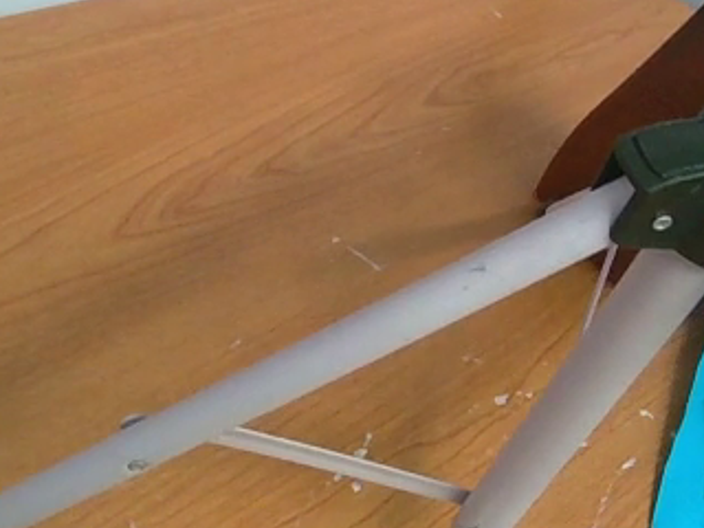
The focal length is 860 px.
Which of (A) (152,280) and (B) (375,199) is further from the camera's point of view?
(B) (375,199)

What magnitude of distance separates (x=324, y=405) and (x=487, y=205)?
18.5 centimetres

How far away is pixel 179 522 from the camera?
0.357 metres

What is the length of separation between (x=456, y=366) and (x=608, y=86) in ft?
1.039

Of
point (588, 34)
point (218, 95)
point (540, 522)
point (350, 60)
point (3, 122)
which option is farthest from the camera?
point (588, 34)

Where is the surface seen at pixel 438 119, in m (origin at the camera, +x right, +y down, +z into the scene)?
(0.059, -0.097, 0.575)

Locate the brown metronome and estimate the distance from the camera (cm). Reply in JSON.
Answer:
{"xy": [685, 82], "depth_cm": 44.4}

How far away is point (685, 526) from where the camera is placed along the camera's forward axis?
1.347ft

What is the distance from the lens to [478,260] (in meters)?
0.202

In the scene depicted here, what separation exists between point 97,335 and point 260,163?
0.152m

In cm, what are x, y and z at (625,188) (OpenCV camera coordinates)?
(6.1, -1.7, 19.2)

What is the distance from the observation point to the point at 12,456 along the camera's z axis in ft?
1.173

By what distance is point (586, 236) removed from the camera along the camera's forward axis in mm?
195

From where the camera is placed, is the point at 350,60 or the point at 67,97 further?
the point at 350,60

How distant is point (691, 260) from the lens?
8.13 inches

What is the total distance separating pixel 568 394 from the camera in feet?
0.849

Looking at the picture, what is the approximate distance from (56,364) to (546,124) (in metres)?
0.372

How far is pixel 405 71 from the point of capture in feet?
1.981
